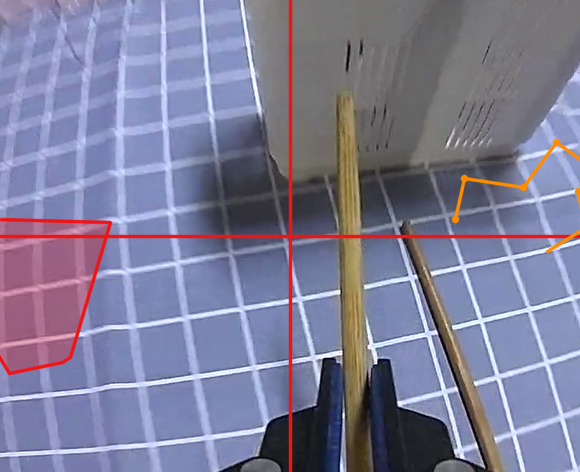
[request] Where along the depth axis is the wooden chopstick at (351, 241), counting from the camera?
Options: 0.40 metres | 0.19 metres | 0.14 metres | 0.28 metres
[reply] 0.14 metres
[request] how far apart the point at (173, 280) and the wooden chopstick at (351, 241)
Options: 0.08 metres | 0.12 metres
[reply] 0.12 metres
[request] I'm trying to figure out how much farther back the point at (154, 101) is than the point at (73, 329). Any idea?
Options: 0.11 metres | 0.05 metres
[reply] 0.05 metres
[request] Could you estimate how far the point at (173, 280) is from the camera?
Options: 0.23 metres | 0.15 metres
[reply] 0.23 metres
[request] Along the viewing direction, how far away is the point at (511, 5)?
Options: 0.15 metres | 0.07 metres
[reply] 0.15 metres
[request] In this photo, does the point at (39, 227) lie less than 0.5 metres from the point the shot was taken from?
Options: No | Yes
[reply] Yes
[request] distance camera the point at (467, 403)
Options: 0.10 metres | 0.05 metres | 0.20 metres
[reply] 0.20 metres
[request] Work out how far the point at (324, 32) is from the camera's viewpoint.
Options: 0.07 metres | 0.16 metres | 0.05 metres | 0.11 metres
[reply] 0.16 metres
